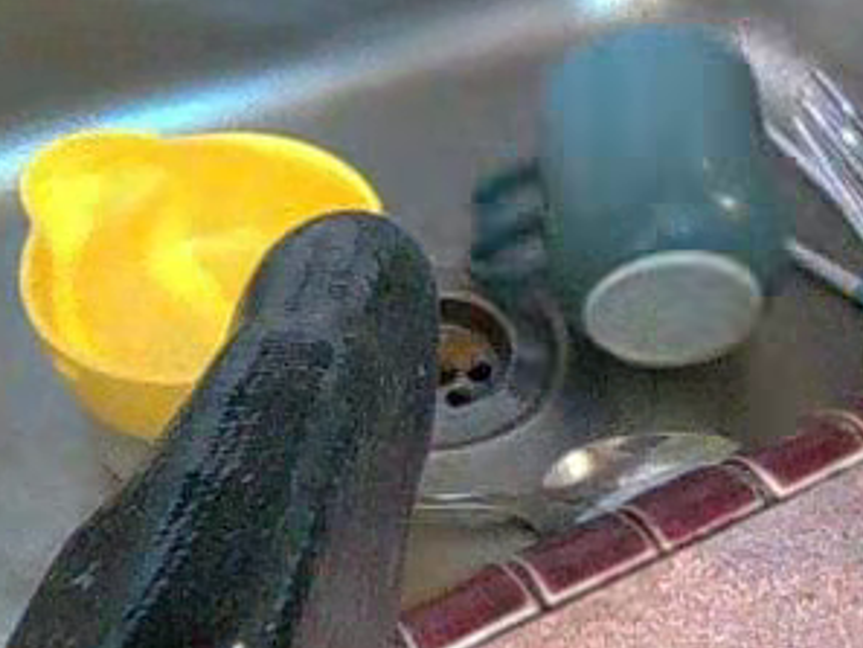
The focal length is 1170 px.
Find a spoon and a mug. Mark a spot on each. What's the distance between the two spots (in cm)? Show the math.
Spoon: pixel (605, 472), depth ≈ 35.9 cm
Mug: pixel (643, 210), depth ≈ 36.7 cm
Gap across the image ≈ 8.1 cm
Depth gap = 36.7 - 35.9 = 0.8 cm
Straight-line distance = √(gap across the image² + depth gap²) = √(8.1² + 0.8²) = 8.1 cm
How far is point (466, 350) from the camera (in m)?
0.413
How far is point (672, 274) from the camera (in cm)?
37.3
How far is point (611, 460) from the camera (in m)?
0.364
